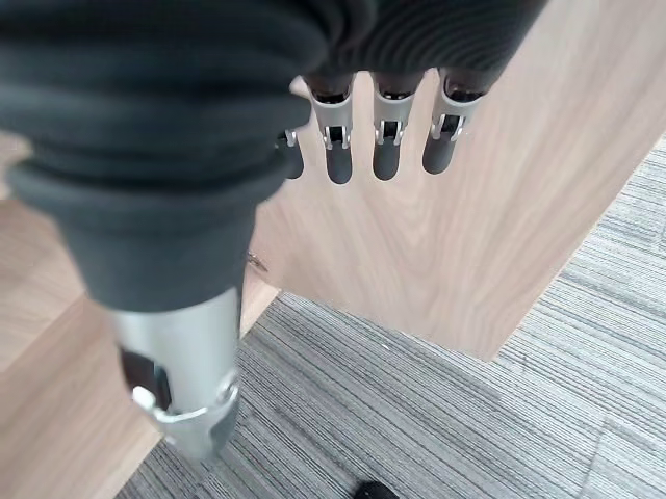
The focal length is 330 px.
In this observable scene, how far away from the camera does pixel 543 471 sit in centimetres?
44.6

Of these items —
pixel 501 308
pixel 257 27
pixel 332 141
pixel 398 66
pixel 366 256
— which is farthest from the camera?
pixel 366 256

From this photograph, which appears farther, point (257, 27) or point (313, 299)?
point (313, 299)

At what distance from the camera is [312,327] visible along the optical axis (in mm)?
631

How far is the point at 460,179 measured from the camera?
205mm

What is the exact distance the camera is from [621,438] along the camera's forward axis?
445 millimetres

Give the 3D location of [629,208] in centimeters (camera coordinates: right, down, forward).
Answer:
(59.5, -10.9, 62.5)

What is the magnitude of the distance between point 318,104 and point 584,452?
22.79 inches

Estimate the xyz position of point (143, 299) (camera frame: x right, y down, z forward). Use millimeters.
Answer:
(-32, 6, 60)

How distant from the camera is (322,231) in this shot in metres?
0.381

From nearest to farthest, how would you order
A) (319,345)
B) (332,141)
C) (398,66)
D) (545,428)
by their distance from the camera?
(398,66), (332,141), (545,428), (319,345)

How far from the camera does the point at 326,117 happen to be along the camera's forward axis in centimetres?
13.9

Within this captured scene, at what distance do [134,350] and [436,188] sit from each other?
21.1 cm

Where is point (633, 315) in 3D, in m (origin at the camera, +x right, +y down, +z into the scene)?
(0.506, 0.080, 0.523)

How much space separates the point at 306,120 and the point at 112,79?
0.035 m

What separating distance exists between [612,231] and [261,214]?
64.6 cm

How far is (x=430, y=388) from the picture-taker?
1.743ft

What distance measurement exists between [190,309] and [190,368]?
0.016 metres

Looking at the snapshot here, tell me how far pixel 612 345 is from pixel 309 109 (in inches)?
25.80

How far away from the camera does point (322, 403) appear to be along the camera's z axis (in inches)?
21.72

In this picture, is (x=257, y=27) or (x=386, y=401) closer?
(x=257, y=27)

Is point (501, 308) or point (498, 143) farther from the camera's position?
point (501, 308)

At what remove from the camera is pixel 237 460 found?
1.747ft
